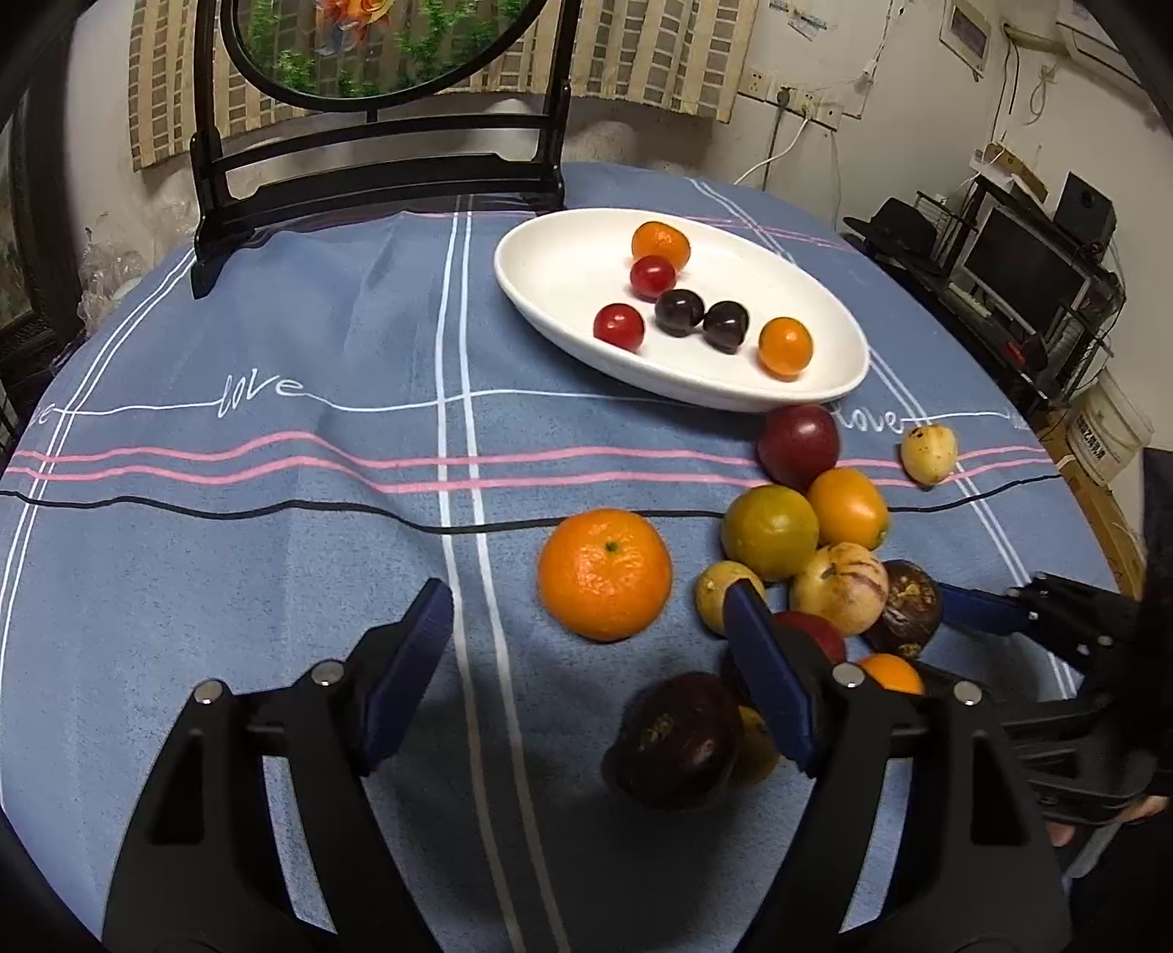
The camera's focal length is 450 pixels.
Q: is the large orange thinner than 0.7 in across
(Y/N)
A: N.
Q: Given the white oval plate and the black stand, return the one farther from the camera.
A: The black stand.
Q: The dark purple fruit located at (679, 741) from the white oval plate located at (558, 294), distance in inches? Roughly is fine.
A: 10 in.
